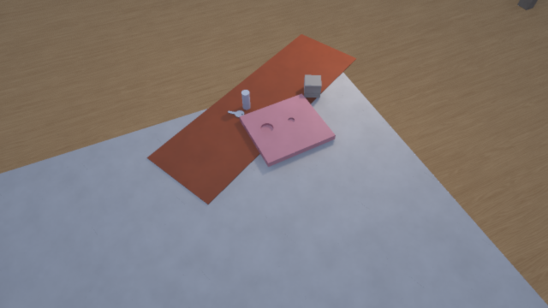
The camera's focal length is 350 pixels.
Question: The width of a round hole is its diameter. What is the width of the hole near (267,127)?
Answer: About 3 centimeters.

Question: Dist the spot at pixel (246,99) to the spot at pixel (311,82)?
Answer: About 18 centimeters.

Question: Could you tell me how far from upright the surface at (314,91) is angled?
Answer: About 0 degrees.

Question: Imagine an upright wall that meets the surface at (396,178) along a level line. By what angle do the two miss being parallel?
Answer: About 90 degrees.

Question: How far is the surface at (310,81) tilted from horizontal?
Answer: About 3 degrees.

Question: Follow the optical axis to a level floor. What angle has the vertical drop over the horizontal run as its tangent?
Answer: About 53 degrees.

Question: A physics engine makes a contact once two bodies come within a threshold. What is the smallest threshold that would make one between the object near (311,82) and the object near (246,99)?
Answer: About 15 centimeters.

